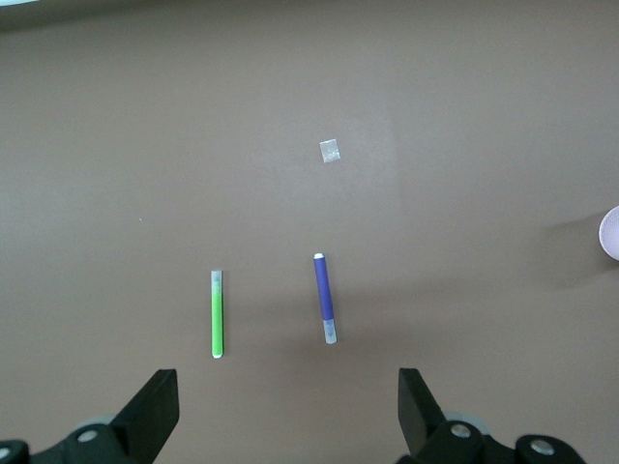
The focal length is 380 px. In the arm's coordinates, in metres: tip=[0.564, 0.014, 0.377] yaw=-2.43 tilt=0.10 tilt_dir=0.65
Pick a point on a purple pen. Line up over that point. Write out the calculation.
Purple pen: at (319, 258)
Where the gripper would land: (331, 257)
Error right in the image ~ -0.016 m
Error up in the image ~ -0.001 m
Image right, in the arm's axes = (cos(yaw), sin(yaw)) = (cos(-2.43), sin(-2.43)) = (-0.757, -0.653)
Image up, in the arm's axes = (-sin(yaw), cos(yaw)) = (0.653, -0.757)
Move = error right * image right + error up * image up = -0.016 * (-0.757, -0.653) + (-0.001) * (0.653, -0.757) = (0.011, 0.011) m
Goal = tip + move = (0.564, 0.014) + (0.011, 0.011) = (0.575, 0.025) m
Distance to move = sqrt(0.011**2 + 0.011**2) = 0.016 m
Already lined up (within 0.02 m)? 0.016 < 0.02, so yes
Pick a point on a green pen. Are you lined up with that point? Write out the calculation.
Green pen: at (216, 275)
Where the gripper would land: (331, 257)
Error right in the image ~ -0.170 m
Error up in the image ~ -0.025 m
Image right, in the arm's axes = (cos(yaw), sin(yaw)) = (cos(-2.43), sin(-2.43)) = (-0.757, -0.653)
Image up, in the arm's axes = (-sin(yaw), cos(yaw)) = (0.653, -0.757)
Move = error right * image right + error up * image up = -0.170 * (-0.757, -0.653) + (-0.025) * (0.653, -0.757) = (0.112, 0.130) m
Goal = tip + move = (0.564, 0.014) + (0.112, 0.130) = (0.676, 0.144) m
Distance to move = sqrt(0.112**2 + 0.130**2) = 0.172 m
Lined up (within 0.02 m)? 0.172 >= 0.02, so no
